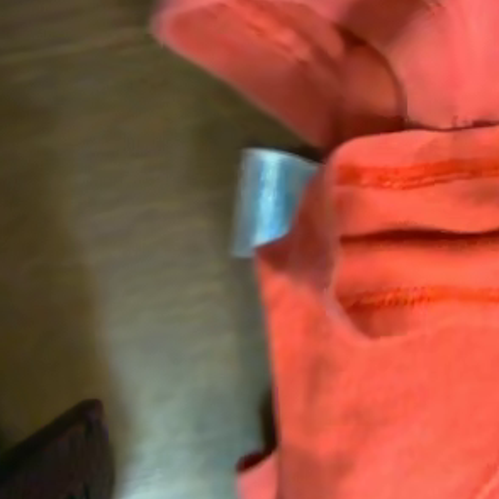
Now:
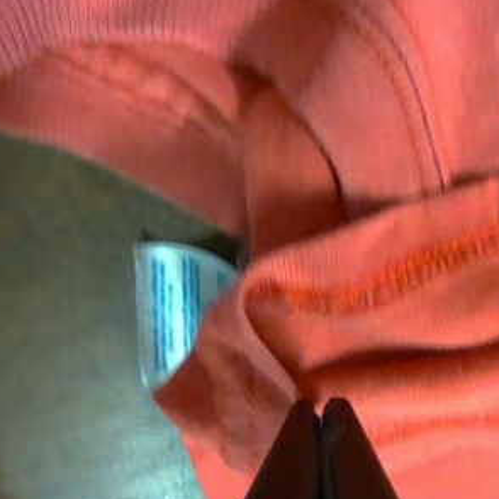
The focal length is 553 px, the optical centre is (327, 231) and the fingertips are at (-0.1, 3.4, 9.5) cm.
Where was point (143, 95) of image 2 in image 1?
[273, 40]
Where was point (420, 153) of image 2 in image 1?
[456, 100]
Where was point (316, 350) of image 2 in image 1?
[372, 222]
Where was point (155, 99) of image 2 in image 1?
[281, 43]
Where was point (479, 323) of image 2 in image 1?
[480, 218]
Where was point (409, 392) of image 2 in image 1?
[428, 259]
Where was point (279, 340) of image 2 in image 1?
[350, 211]
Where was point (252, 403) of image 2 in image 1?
[321, 259]
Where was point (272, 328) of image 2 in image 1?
[341, 202]
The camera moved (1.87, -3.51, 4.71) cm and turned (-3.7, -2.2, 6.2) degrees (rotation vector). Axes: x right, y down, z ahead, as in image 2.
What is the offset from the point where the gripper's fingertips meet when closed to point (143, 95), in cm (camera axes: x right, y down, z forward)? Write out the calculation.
Same point in image 1: (273, 40)
Lens distortion: small
With the camera's turn undone = (273, 40) rotated by (3.7, 2.2, -6.2) degrees = (271, 6)
Disparity in x = 271 - 143 = 128 px
Pixels from centre = 271 - 327 = -56 px
Depth = (focal length · move right - pixels from centre · move ahead) / disparity = (553 · 1.87 - (-56) · 4.71) / 128 = (1034.11 - (-263.76)) / 128 = 1297.87 / 128 = 10.1 cm
Right of the camera = (x - centre x) · depth / focal length = (143 - 327) · 10.1 / 553 = -3.4 cm
Down from the camera = (y - centre y) · depth / focal length = (95 - 231) · 10.1 / 553 = -2.5 cm
From the fingertips = (right, down, depth) - fingertips = (-3.4, -2.5, 10.1) - (-0.1, 3.4, 9.5) = (-3.3, -5.9, 0.6) cm
Between the fingers? no
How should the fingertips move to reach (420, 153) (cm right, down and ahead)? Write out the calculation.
Same point in image 1: (456, 100)
Lens distortion: small
With the camera's turn undone = (456, 100) rotated by (3.7, 2.2, -6.2) degrees = (464, 45)
Disparity in y = 45 - 153 = -108 px
Pixels from centre = 45 - 231 = -186 px
Depth = (focal length · move down - pixels from centre · move ahead) / disparity = (553 · (-3.51) - (-186) · 4.71) / (-108) = (-1941.03 - (-876.06)) / (-108) = -1064.97 / (-108) = 9.9 cm
Right of the camera = (x - centre x) · depth / focal length = (420 - 327) · 9.9 / 553 = 1.7 cm
Down from the camera = (y - centre y) · depth / focal length = (153 - 231) · 9.9 / 553 = -1.4 cm
From the fingertips = (right, down, depth) - fingertips = (1.7, -1.4, 9.9) - (-0.1, 3.4, 9.5) = (1.8, -4.8, 0.4) cm
Between the fingers? no
